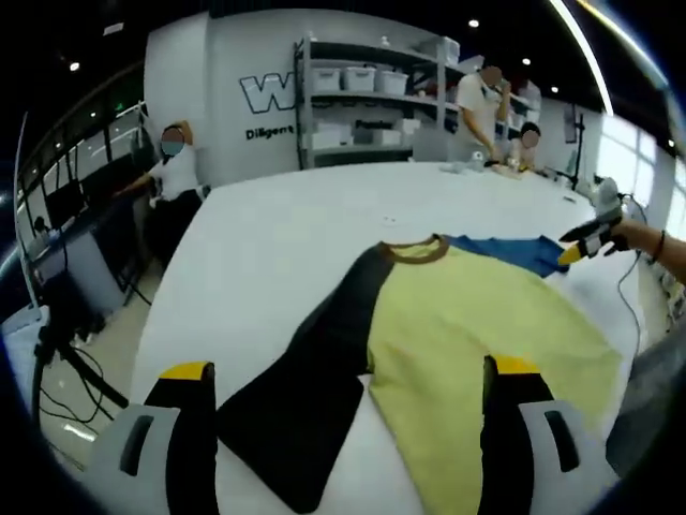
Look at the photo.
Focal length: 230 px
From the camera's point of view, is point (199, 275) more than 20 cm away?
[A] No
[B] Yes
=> [B] Yes
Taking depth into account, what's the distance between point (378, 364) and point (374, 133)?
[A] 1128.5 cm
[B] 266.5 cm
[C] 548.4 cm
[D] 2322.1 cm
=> [B] 266.5 cm
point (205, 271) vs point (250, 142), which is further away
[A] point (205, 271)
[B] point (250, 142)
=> [B] point (250, 142)
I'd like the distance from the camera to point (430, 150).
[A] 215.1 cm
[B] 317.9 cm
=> [A] 215.1 cm
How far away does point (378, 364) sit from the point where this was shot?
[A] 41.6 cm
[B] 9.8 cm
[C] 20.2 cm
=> [C] 20.2 cm
